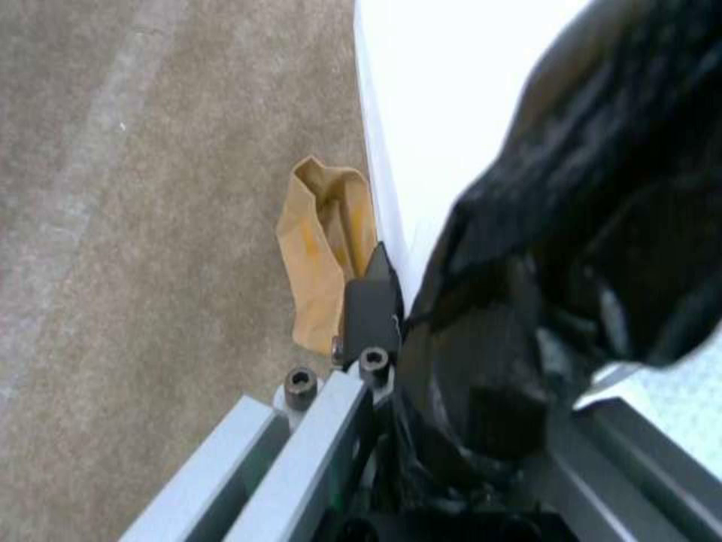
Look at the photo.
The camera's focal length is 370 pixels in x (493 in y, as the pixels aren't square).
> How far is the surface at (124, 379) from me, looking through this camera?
Approx. 38.4 cm.
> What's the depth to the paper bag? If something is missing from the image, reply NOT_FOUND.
Approx. 41.6 cm.
